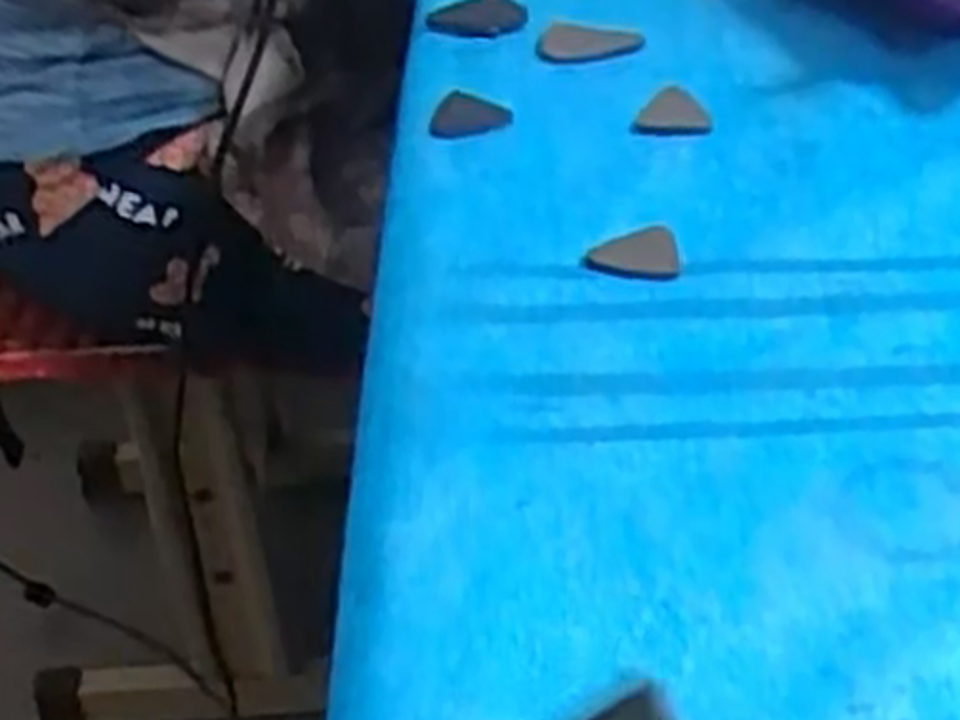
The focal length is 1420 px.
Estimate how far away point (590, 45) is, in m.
0.51
